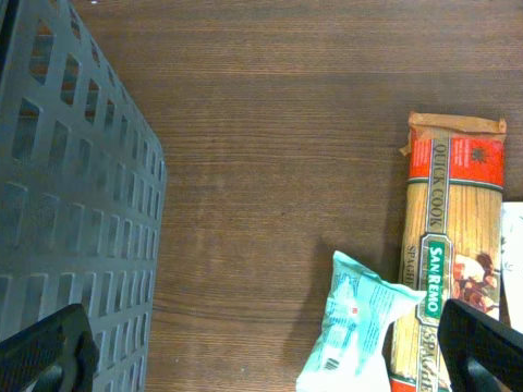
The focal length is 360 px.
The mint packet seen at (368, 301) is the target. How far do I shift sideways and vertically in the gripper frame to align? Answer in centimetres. It's 8.8 cm right and 14.4 cm down.
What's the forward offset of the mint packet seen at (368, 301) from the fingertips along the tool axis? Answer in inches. Something like 6.5 in.
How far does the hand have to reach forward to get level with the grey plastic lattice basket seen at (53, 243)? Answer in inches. 2.7 in forward.
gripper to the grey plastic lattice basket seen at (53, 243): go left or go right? I'd say left.
